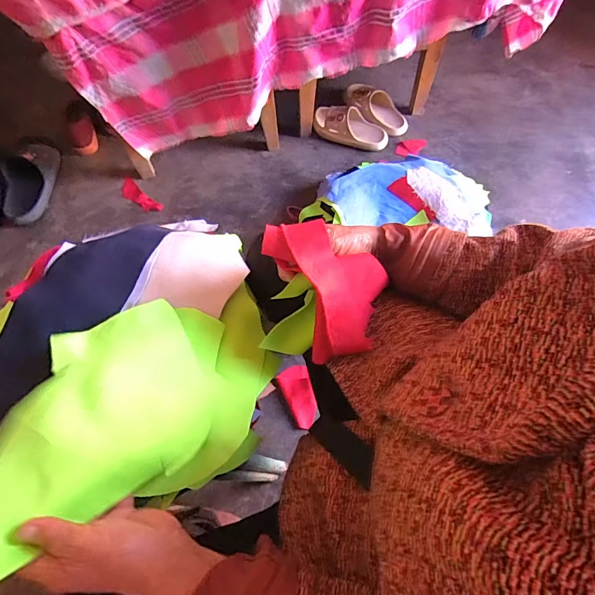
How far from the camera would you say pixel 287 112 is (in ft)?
3.773

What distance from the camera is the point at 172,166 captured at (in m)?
1.054

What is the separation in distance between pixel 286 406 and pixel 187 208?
21.94 inches

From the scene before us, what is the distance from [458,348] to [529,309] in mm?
55

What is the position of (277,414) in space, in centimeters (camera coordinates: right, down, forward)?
(-3.7, 24.2, 83.1)

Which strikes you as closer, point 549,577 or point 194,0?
point 549,577

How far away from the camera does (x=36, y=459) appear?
1.165 feet

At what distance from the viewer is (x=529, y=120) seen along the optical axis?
1.098 m

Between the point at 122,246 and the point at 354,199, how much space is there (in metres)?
0.561

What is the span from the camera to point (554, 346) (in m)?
0.237

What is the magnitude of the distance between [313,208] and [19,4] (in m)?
0.620

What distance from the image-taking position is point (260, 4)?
65.8 centimetres

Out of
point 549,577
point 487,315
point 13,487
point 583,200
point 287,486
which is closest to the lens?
point 549,577

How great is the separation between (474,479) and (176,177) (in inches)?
40.06

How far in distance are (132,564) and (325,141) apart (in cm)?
103.4

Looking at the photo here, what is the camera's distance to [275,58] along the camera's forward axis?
76.3 centimetres

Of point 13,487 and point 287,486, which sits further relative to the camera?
point 287,486

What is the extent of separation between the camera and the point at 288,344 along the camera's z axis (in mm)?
436

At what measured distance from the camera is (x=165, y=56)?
77.5 cm

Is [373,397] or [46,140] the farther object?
[46,140]

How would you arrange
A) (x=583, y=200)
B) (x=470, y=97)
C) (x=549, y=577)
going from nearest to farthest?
(x=549, y=577), (x=583, y=200), (x=470, y=97)

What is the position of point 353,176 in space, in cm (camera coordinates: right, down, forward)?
(14.3, -30.2, 95.5)

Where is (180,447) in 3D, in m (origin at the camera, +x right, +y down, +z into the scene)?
(-0.108, 0.140, 0.384)
